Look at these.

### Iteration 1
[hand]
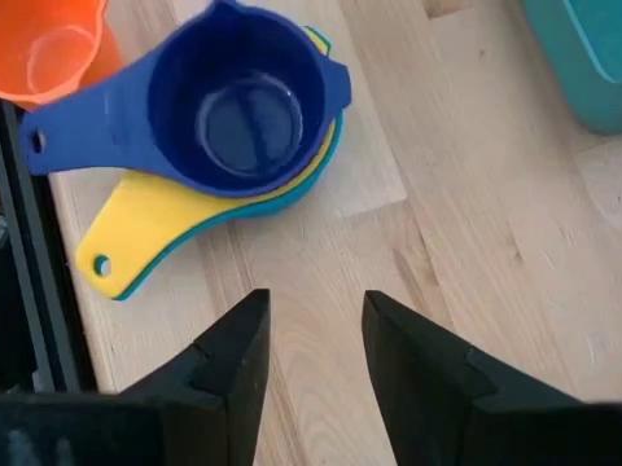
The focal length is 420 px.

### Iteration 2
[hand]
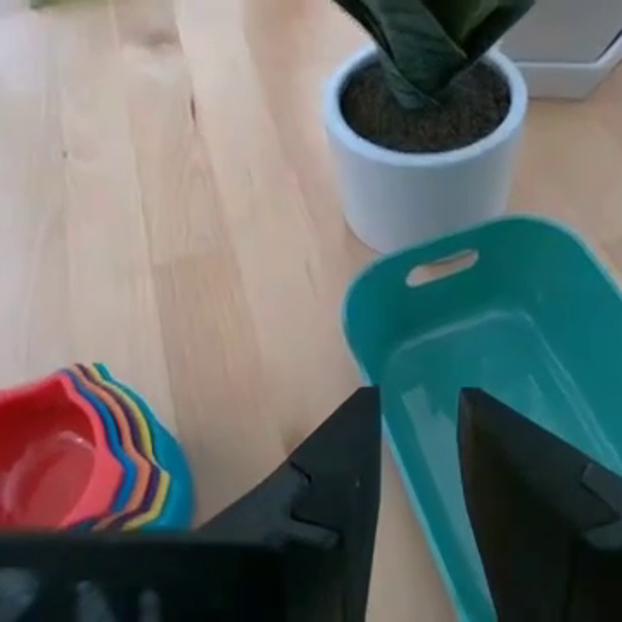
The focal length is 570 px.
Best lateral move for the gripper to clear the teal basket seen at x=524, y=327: left.
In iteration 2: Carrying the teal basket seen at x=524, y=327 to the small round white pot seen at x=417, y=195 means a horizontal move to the left in the frame.
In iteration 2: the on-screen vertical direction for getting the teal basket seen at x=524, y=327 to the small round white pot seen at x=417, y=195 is up
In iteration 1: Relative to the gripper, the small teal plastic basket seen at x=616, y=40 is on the right.
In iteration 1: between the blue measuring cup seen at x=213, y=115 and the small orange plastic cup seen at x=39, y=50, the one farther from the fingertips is the small orange plastic cup.
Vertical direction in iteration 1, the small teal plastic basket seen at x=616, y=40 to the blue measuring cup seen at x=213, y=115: down.
